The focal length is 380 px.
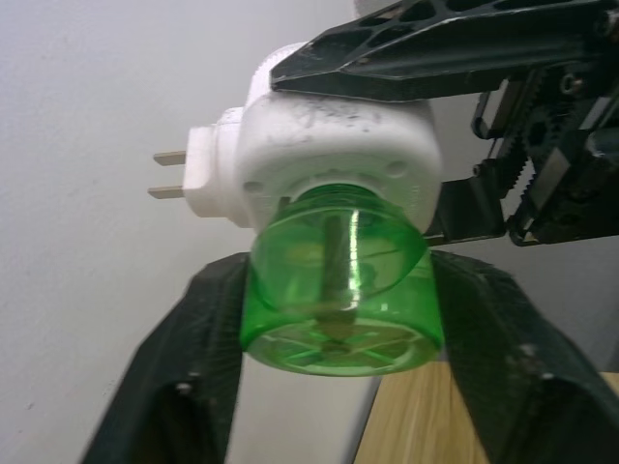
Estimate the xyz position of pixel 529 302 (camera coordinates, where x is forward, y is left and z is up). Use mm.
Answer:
(69, -41, -13)

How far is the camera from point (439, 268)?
0.272 feet

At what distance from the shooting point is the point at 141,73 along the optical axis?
0.209 metres

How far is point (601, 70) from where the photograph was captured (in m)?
0.078

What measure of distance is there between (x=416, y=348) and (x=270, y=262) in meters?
0.035

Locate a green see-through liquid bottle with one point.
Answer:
(339, 289)

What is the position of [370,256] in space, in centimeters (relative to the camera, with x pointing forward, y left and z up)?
(7.4, -1.2, -0.5)

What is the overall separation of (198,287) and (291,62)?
5.1 cm

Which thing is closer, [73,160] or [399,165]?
[399,165]

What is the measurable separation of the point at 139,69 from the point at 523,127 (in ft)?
0.638

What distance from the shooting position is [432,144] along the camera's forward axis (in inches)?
3.36

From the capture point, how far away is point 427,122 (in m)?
0.086

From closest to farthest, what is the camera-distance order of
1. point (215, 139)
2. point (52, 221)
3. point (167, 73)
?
point (215, 139), point (52, 221), point (167, 73)

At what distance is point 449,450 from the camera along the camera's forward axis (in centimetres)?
38.8

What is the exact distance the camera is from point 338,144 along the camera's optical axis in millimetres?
81

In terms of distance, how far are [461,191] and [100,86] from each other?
0.570 feet

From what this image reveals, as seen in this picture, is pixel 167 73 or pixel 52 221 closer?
pixel 52 221

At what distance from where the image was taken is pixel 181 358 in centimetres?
6.1
